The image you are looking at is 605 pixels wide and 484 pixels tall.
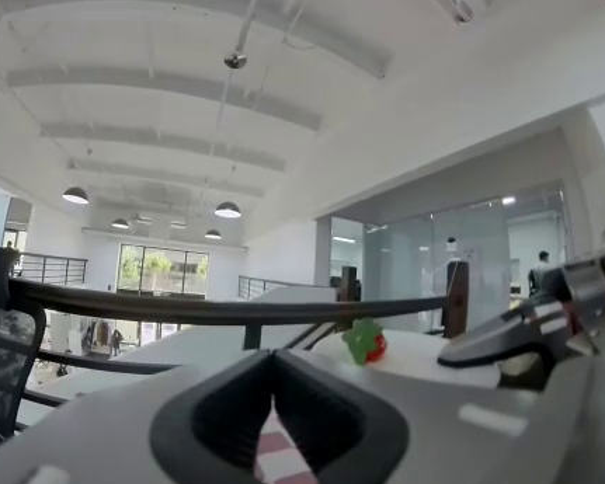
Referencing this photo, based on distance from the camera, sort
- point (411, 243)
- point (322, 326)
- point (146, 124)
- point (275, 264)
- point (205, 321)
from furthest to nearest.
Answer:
point (275, 264), point (411, 243), point (146, 124), point (322, 326), point (205, 321)

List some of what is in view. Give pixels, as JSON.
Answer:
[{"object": "plate", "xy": [430, 357]}]

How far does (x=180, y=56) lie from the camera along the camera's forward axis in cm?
193.2

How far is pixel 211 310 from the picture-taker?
608 millimetres

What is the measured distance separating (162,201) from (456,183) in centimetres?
623.0

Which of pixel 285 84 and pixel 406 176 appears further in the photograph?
pixel 285 84

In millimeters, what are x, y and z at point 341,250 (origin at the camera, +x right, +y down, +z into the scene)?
(853, 181, 4631)

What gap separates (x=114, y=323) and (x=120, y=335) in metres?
0.402

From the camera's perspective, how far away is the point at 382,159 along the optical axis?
7.661 feet

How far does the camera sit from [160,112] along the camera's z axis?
2.717m

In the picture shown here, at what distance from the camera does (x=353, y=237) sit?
4728mm

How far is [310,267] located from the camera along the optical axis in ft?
12.384

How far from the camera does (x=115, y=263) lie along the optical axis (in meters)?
4.308

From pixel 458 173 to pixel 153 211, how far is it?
21.639 ft

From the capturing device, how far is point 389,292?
171.01 inches

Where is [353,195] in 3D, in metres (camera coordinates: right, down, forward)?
(0.658, -0.596, 2.736)

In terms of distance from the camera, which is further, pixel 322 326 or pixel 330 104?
pixel 330 104

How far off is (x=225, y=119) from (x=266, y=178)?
5.932 ft
